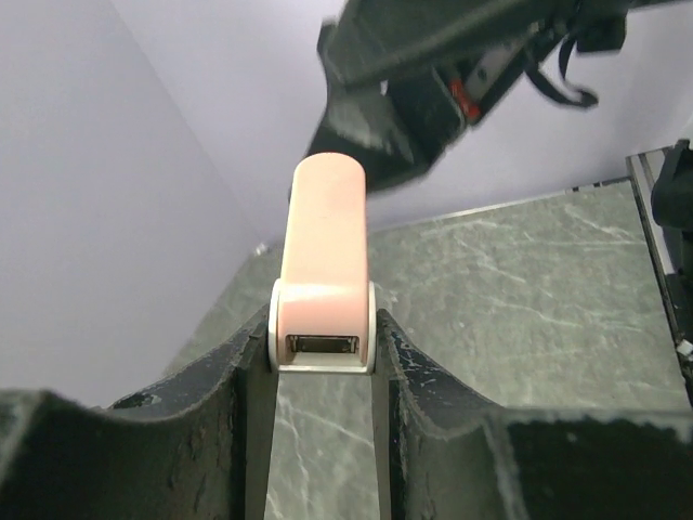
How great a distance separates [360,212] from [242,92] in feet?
2.529

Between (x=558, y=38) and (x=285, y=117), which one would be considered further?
(x=285, y=117)

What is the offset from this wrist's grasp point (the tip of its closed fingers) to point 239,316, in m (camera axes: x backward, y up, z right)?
(-0.660, -0.080, -0.179)

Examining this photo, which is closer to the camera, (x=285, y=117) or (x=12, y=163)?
(x=12, y=163)

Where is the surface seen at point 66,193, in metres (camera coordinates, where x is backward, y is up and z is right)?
(-0.679, 0.097, -0.409)

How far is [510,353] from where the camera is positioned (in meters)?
0.506

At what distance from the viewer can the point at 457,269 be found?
0.662m

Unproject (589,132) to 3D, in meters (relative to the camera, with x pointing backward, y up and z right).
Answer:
(-0.693, 0.190, 0.363)

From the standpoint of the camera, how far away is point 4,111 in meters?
0.623

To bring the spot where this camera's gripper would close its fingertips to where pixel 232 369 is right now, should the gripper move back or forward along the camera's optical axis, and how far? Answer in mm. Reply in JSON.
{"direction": "back", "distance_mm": 57}

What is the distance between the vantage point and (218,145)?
35.88 inches

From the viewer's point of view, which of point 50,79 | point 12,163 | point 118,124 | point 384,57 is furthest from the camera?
point 118,124

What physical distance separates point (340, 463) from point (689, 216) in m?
0.402

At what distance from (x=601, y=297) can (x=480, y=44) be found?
1.494 ft

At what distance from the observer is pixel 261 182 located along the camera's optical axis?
0.934m

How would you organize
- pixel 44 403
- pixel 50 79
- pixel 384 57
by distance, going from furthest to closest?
1. pixel 50 79
2. pixel 384 57
3. pixel 44 403

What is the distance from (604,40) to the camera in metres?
0.250

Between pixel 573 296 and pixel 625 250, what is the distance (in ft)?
0.306

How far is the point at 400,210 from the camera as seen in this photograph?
2.867 ft

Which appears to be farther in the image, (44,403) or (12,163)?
(12,163)

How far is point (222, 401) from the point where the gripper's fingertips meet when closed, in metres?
0.073

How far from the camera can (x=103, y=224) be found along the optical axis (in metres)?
0.722

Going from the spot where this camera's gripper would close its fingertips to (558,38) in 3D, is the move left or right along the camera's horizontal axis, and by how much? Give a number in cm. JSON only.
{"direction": "right", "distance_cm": 10.9}

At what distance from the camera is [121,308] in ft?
2.385

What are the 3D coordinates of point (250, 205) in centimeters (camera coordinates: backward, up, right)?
(-98.1, 11.4, -20.0)

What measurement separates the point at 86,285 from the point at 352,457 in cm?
46.8

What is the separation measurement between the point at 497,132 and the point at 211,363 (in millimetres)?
723
